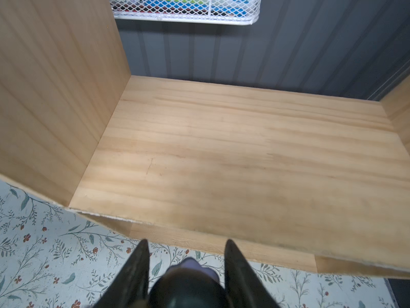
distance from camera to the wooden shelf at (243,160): 207 millimeters
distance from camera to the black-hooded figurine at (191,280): 66 millimeters
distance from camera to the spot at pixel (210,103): 247 millimeters
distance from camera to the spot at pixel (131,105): 235 millimeters
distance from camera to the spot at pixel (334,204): 191 millimeters
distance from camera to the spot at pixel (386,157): 226 millimeters
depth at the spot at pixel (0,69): 93 millimeters
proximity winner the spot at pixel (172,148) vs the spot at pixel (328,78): the spot at pixel (172,148)
